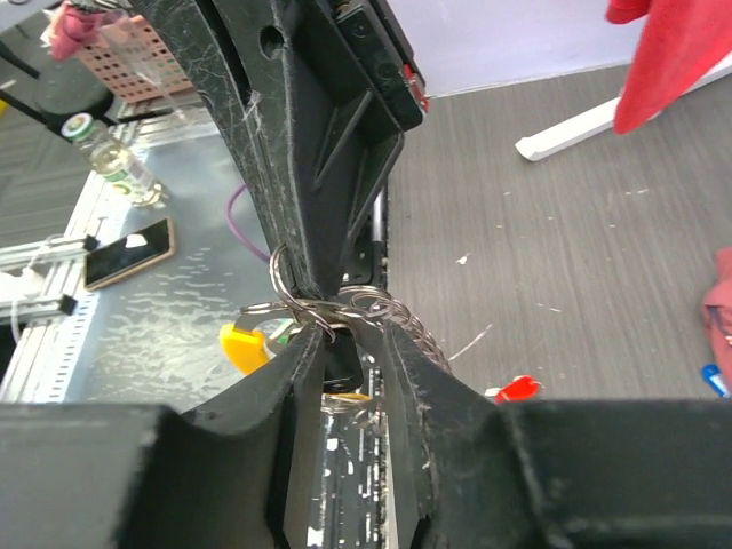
front-most of the point at (410, 58), the point at (386, 460):
The point at (410, 58).
depth of the point at (333, 220):
15.1 cm.
sensor-to-point at (54, 261) distance:
76.6 cm.
larger camera distance the point at (321, 530) or the point at (293, 209):
The point at (321, 530).
the point at (268, 254) depth estimate:
67.0 cm.
straight-line distance the point at (268, 254) to the point at (293, 209):
54.4 cm.
measured distance the point at (54, 261) to the point at (333, 220):
80.4 cm.
